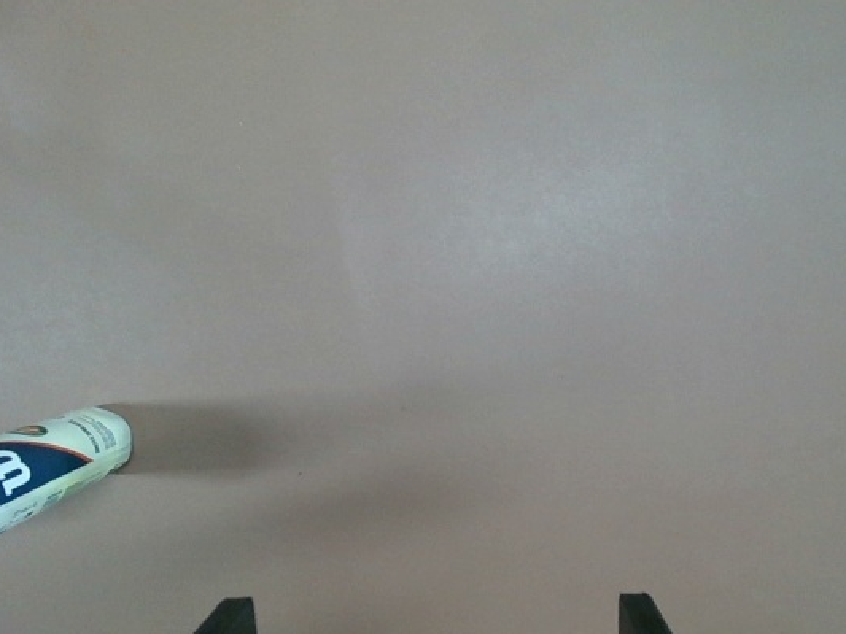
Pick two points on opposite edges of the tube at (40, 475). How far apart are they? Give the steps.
Actual size ≈ 6.6 cm
Edge pixels: (17, 431), (55, 501)
Apparent size = √((55 − 17)² + (501 − 431)²) = 80 px
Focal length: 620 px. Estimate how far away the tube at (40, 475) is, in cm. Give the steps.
Distance = focal length × actual size ÷ apparent size = 620 × 6.6 ÷ 80 = 51.1 cm
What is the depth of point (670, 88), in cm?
60.6
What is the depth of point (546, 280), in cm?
62.9
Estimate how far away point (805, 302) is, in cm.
63.9
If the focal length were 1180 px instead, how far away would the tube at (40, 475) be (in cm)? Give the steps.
Distance = focal length × actual size ÷ apparent size = 1180 × 6.6 ÷ 80 = 97.3 cm
